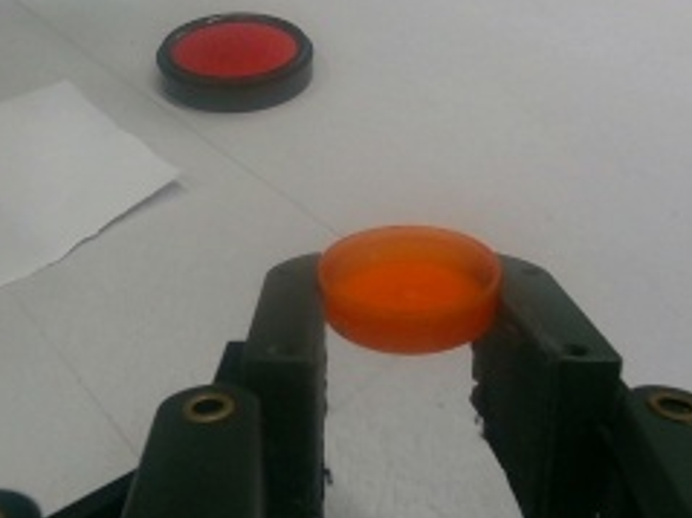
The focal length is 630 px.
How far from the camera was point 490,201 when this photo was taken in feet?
0.738

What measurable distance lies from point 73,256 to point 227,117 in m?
0.091

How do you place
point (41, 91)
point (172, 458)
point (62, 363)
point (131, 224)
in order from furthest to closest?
point (41, 91) → point (131, 224) → point (62, 363) → point (172, 458)

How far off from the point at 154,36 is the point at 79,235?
0.147 metres

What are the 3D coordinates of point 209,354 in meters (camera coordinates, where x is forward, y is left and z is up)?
(0.175, 0.038, -0.027)

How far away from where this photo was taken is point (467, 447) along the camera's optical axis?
0.156 meters

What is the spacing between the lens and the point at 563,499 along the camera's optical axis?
0.074 meters

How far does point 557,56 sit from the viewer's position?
0.304m

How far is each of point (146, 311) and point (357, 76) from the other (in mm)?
156

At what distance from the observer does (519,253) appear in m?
0.206

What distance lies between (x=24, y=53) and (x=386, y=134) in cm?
18.1

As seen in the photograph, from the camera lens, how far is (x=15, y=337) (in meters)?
0.179

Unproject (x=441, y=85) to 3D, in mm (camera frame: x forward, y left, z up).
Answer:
(283, -43, 78)

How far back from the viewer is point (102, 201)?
221 millimetres

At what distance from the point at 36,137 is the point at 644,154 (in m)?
0.240

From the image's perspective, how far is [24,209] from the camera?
218 mm

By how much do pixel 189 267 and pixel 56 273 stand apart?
0.136 ft

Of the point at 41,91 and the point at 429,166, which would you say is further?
the point at 41,91

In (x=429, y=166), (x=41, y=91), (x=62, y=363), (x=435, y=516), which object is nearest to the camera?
(x=435, y=516)

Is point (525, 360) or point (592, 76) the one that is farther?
point (592, 76)

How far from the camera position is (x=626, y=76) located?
291 mm

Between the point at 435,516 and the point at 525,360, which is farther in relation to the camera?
the point at 435,516

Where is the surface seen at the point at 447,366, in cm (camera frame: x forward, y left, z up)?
(17.3, -2.8, -3.0)
